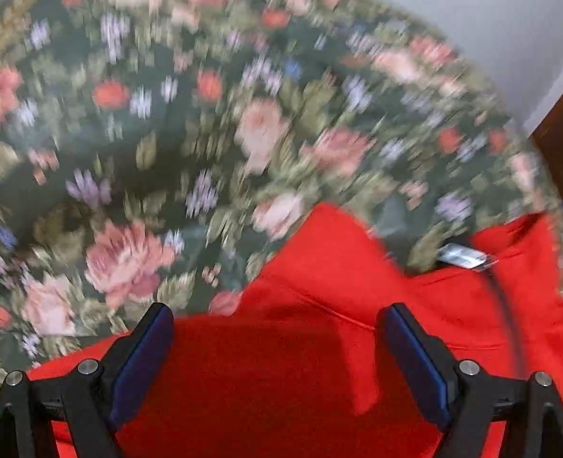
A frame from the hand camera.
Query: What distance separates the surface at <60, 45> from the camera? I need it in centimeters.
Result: 12.2 centimeters
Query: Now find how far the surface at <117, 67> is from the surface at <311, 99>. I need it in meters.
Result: 0.141 meters
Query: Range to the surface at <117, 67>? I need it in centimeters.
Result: 14.0 centimeters
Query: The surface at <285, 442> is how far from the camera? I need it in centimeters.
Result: 8.7 centimeters
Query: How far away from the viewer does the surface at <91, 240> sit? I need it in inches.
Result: 6.3 inches
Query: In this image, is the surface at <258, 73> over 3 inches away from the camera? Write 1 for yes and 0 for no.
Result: 1
